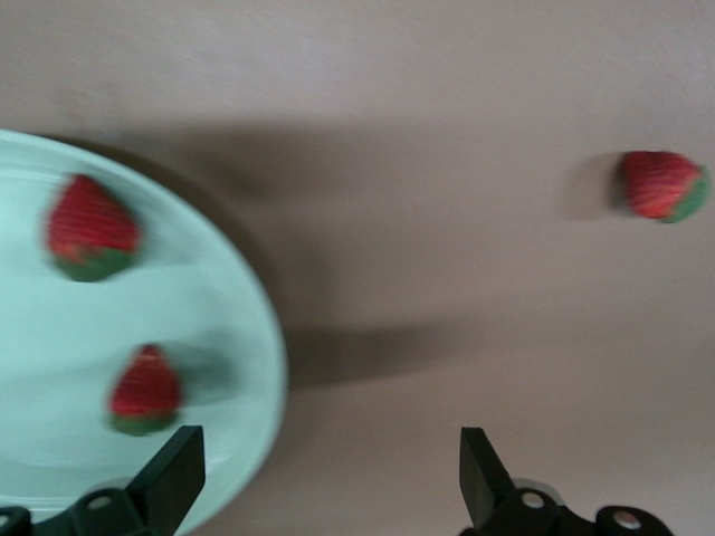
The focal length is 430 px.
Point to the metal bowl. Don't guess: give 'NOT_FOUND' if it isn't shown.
NOT_FOUND
Could you estimate how far the tape at pixel (288, 166) is from the camera? Measure in cm. Number only. Don't guess: give 'NOT_FOUND' if it isn't shown.
NOT_FOUND
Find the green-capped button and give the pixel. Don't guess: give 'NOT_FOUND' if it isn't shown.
NOT_FOUND
distance the spot at pixel (294, 137) and the mint-green plate at pixel (240, 323)
Measure in cm. Number only. Don't guess: give 'NOT_FOUND' if it isn't shown.
8.3
